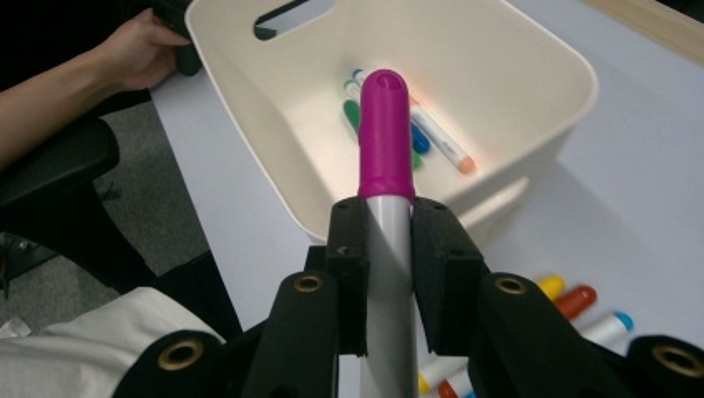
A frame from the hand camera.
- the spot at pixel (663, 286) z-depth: 26.8 cm
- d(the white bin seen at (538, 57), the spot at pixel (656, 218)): 18.4 cm
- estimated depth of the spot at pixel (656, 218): 29.3 cm
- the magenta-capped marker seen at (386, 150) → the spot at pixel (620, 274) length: 26.2 cm
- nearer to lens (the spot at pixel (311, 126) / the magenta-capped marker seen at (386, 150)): the magenta-capped marker seen at (386, 150)
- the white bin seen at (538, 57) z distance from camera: 22.1 cm
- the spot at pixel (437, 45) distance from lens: 31.7 cm
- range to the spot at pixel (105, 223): 47.4 cm
